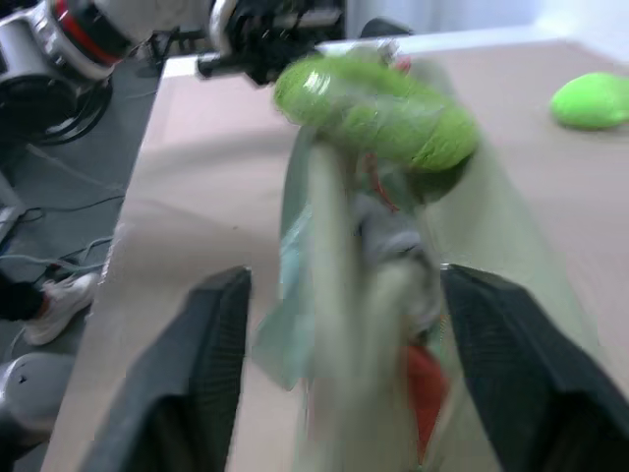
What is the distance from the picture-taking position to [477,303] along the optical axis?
0.082 m

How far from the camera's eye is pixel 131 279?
0.323 m

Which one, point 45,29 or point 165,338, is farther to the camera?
point 45,29

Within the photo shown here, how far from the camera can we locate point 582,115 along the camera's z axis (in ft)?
1.434

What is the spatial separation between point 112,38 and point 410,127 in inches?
11.03

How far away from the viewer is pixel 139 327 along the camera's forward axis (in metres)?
0.288

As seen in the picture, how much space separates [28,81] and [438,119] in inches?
12.47

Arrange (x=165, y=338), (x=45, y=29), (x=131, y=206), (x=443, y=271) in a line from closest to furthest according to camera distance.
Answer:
(x=165, y=338) → (x=443, y=271) → (x=45, y=29) → (x=131, y=206)

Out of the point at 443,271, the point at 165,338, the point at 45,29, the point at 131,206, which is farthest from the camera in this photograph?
the point at 131,206

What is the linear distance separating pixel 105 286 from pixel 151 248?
5.0 centimetres

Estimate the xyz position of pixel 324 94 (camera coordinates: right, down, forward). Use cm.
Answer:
(0.6, -4.9, 13.5)

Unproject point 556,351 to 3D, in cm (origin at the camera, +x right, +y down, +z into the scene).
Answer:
(4.1, 1.9, 6.4)

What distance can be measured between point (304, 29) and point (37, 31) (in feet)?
0.689

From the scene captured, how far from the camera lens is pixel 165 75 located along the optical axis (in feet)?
2.175

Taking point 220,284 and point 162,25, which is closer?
point 220,284

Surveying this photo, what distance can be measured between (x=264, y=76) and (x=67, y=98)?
0.574 feet

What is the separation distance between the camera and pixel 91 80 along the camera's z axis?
326 millimetres

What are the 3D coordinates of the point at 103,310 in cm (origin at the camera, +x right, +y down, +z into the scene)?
(-16.1, 5.8, 30.1)

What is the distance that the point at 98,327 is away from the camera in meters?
0.290

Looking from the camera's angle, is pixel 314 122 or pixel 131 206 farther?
pixel 131 206

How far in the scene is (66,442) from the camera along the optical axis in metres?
0.231

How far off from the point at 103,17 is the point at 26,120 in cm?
11.0

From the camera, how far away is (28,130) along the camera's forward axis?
0.330 m
